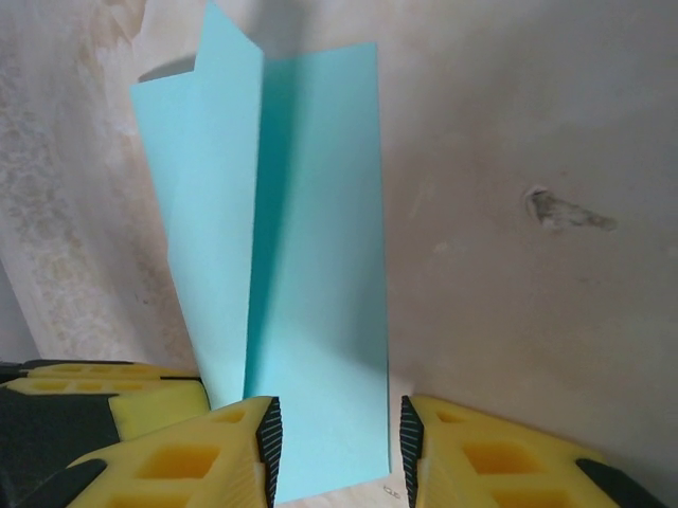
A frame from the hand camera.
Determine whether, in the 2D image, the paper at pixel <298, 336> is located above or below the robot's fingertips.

In the 2D image, the paper at pixel <298, 336> is above the robot's fingertips.

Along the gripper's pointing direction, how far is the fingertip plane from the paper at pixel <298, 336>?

About 0.022 m.

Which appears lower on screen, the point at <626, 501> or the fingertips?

In the shot, the point at <626, 501> appears lower than the fingertips.

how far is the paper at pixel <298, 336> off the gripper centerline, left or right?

Approximately 0.011 m left.

